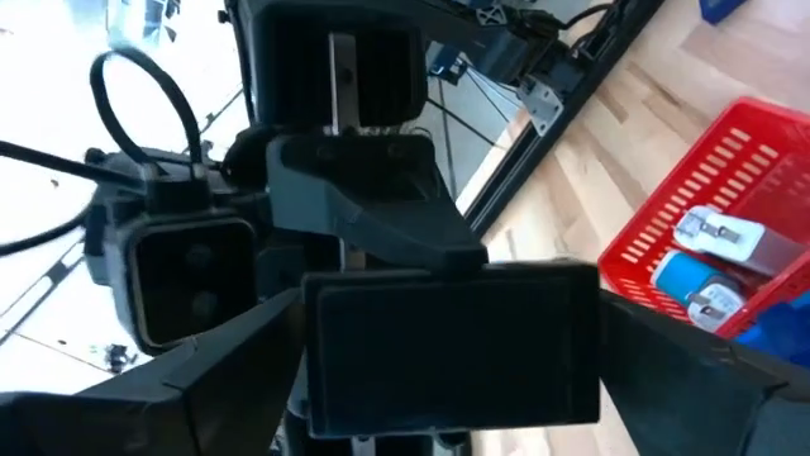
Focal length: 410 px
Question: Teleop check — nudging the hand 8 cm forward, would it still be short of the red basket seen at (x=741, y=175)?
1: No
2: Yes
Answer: 2

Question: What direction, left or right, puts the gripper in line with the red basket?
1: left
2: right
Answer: 2

